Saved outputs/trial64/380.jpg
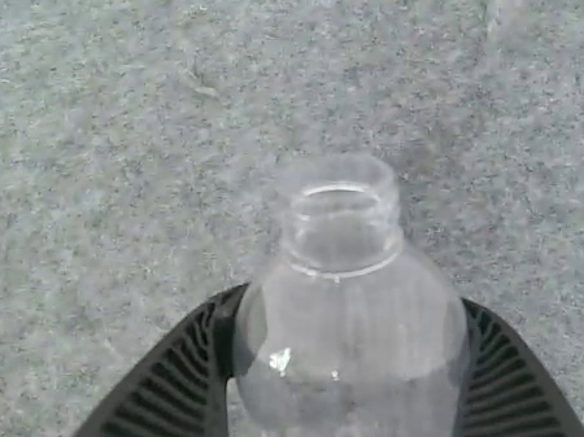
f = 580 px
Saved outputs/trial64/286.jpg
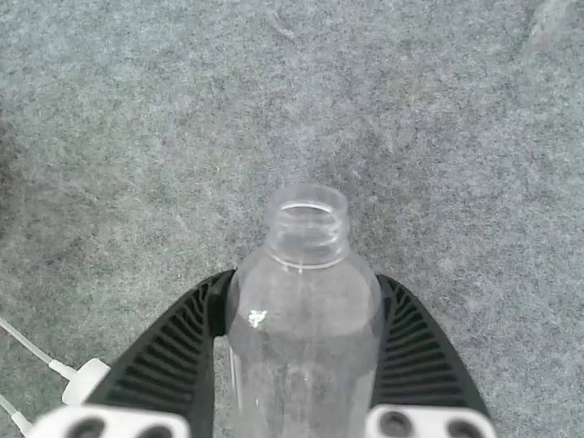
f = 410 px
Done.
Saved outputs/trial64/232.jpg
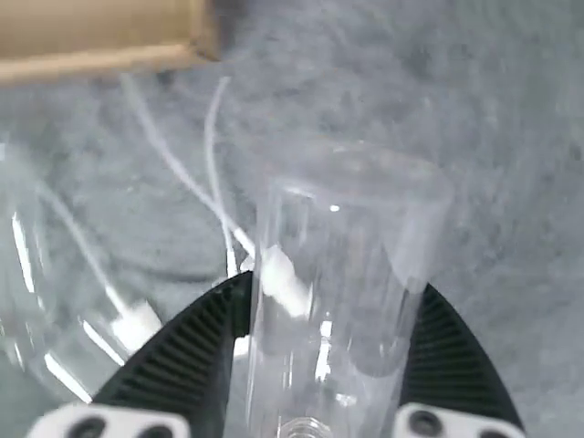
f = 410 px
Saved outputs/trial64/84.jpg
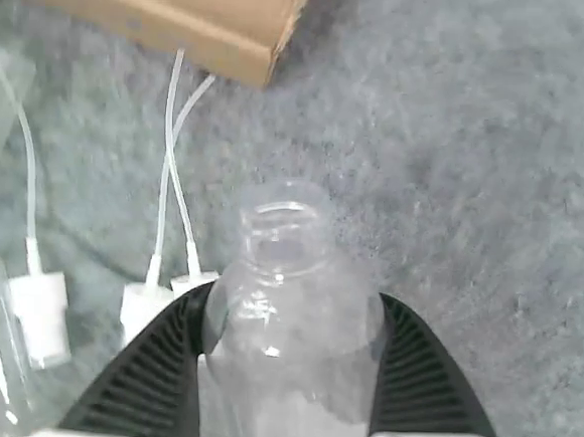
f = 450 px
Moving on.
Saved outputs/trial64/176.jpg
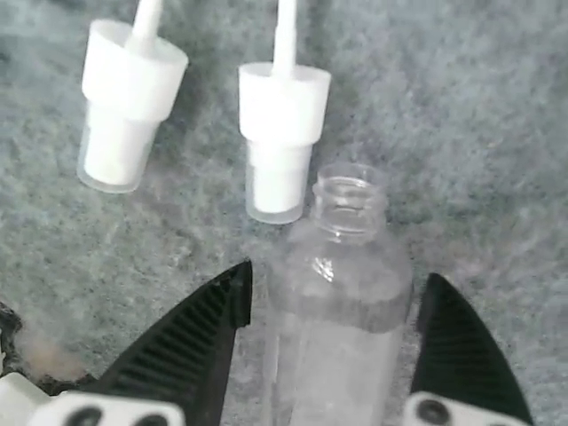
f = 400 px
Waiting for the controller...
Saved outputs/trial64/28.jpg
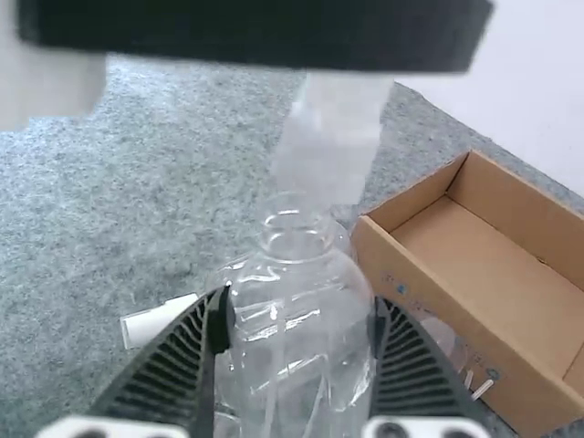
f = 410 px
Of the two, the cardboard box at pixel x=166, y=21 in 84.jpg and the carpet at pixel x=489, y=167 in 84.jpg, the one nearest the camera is the cardboard box.
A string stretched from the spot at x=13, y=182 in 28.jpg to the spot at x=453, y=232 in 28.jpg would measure 13.1 inches.
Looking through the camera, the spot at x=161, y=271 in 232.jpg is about 9.3 inches away.
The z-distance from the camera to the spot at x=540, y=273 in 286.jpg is 9.1 inches.
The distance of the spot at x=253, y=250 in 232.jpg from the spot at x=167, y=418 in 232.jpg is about 6.1 inches.
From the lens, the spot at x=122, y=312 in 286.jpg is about 8.9 inches away.
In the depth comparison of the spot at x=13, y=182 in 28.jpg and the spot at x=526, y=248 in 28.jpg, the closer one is the spot at x=13, y=182 in 28.jpg.
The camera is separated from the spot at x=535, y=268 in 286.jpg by 9.1 inches.
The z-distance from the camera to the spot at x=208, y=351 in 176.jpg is 3.7 inches.
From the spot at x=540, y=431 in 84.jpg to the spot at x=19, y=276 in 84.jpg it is 11.7 inches.
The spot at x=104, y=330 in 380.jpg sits 10.8 inches from the camera.
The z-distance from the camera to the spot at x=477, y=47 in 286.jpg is 10.5 inches.
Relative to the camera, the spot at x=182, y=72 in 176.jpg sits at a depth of 4.1 inches.
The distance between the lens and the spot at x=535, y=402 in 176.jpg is 6.6 inches.
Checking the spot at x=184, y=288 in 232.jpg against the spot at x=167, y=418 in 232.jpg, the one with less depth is the spot at x=167, y=418 in 232.jpg.
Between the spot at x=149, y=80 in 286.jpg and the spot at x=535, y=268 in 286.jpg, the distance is 10.1 inches.
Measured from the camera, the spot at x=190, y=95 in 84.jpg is 9.4 inches away.
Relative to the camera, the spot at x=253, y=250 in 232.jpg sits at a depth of 9.1 inches.
